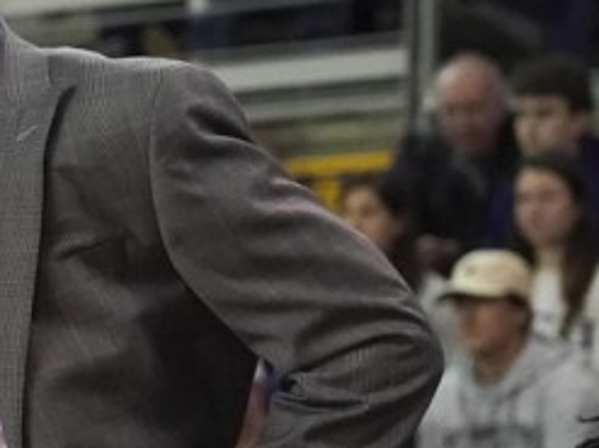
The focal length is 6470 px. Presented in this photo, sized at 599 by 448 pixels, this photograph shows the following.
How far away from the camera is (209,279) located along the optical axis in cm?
672

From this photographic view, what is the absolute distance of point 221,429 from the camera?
23.1 feet

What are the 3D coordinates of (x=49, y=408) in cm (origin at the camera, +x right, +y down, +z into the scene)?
(-26, 19, 666)

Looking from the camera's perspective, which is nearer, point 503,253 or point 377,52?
point 503,253

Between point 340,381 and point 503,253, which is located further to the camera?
point 503,253

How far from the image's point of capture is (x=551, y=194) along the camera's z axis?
1653 centimetres

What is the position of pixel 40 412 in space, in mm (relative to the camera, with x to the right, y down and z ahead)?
(-267, 195, 6660)

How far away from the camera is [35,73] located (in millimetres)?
7005

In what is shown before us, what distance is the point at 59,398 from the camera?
6.67 metres

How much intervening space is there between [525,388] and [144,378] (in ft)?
29.4

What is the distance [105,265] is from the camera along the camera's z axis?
269 inches

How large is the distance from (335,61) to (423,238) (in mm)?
2923

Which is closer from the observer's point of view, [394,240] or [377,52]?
[394,240]

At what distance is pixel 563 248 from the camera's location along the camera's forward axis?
16556mm

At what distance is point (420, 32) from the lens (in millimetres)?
19322

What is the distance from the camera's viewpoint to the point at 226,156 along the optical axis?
678 cm

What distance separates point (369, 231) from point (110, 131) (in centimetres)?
1052

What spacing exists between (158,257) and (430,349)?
12.6 inches

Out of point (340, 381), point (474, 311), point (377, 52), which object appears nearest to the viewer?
point (340, 381)

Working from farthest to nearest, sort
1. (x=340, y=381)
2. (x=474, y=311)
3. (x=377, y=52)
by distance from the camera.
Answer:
(x=377, y=52) → (x=474, y=311) → (x=340, y=381)

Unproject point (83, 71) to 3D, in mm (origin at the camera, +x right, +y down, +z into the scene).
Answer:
(-233, -165, 6972)

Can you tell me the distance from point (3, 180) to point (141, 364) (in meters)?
0.25

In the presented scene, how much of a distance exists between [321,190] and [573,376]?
4398 millimetres
